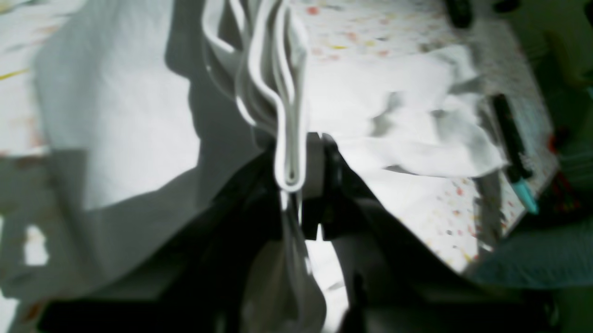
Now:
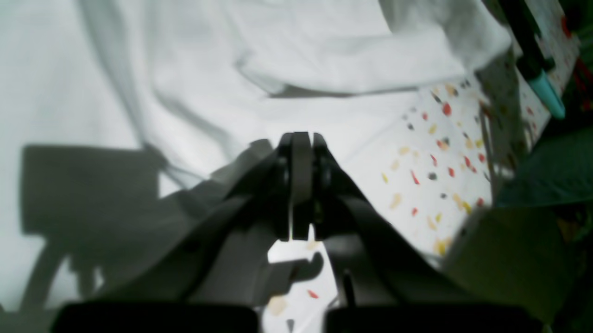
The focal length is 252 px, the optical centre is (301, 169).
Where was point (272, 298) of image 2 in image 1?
hidden
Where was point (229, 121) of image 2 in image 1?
[356, 165]
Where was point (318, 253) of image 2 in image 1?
hidden
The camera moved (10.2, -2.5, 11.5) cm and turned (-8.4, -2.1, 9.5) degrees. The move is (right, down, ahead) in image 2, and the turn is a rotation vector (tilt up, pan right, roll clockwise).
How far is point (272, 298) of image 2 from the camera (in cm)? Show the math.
Match in image 1: hidden, so can't triangulate
Depth ≈ 13.7 cm
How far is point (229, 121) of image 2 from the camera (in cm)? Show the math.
Match in image 1: (356, 165)
Lens distortion: small
Corrected for the turn = (356, 165) rotated by (8.4, 2.1, -9.5) degrees = (362, 118)
Disparity in x = 362 − 229 = 133 px
Pixels from centre = 362 − 301 = 61 px
Depth = (focal length × move right − pixels from centre × move ahead) ÷ disparity = (252 × 10.2 − 61 × 11.5) ÷ 133 = (2570.4 − 701.5) ÷ 133 = 1868.9 ÷ 133 = 14.1 cm
